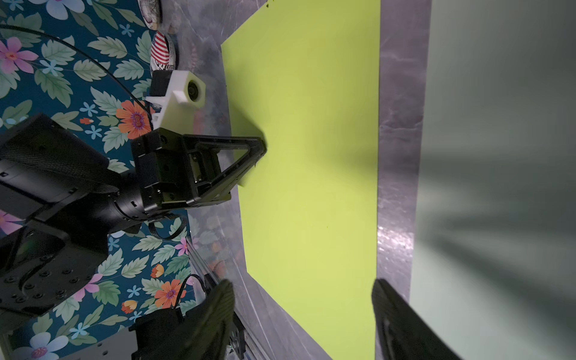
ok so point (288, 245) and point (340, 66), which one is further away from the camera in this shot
Point (288, 245).

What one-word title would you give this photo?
Robotics

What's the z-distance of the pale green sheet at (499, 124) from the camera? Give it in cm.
8.0 cm.

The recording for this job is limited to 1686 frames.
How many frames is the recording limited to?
The recording is limited to 1686 frames.

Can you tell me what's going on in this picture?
A black robot arm with a gripper reaches over a bright yellow-green sheet on a shiny table, with a paler grey-green surface to one side and a floral pattern behind.

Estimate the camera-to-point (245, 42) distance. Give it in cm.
20.7 cm.

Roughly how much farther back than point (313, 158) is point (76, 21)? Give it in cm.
32.3 cm.

